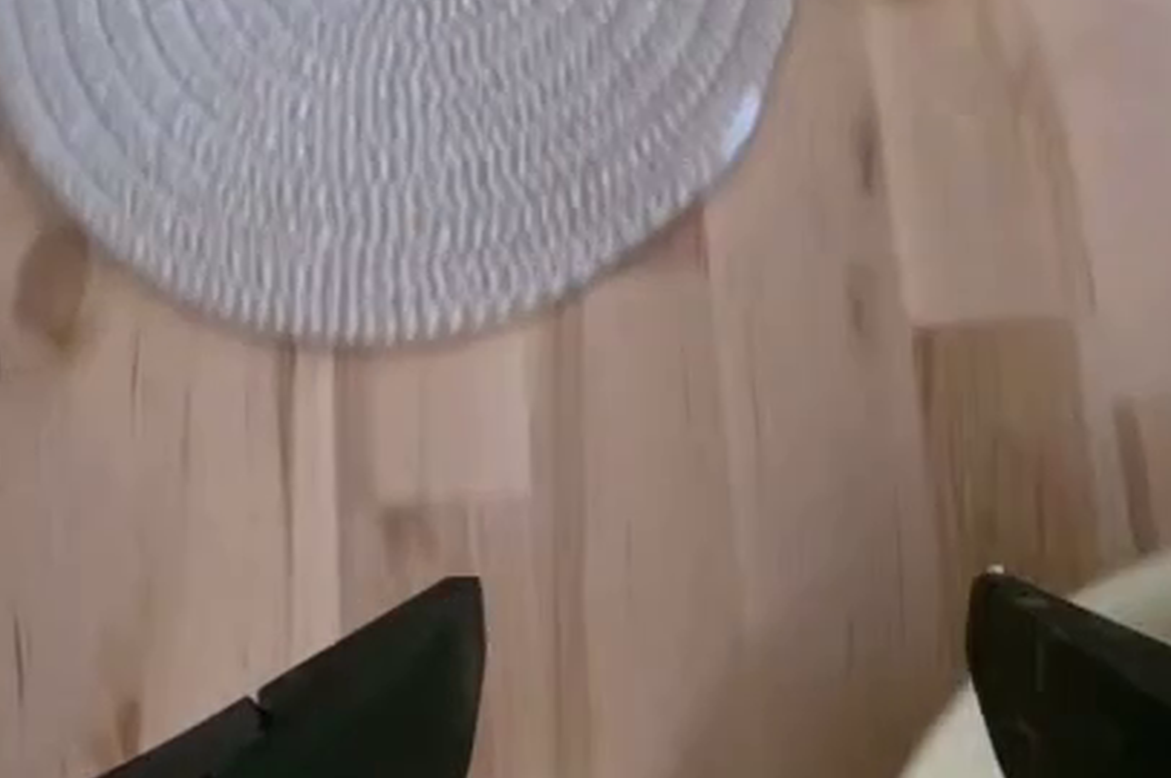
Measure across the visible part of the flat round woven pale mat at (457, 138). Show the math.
Real size ~ 17.1 cm
Edge pixels: (18, 138), (748, 138)
Apparent size = 748 - 18 = 730 px
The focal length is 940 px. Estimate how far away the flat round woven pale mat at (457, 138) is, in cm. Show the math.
Distance = focal length * real size / apparent size = 940 * 17.1 / 730 = 22.0 cm
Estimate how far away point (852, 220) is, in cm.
22.0
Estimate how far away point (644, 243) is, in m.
0.216
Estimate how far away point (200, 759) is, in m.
0.064
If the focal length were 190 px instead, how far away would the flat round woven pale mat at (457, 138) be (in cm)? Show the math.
Distance = focal length * real size / apparent size = 190 * 17.1 / 730 = 4.5 cm
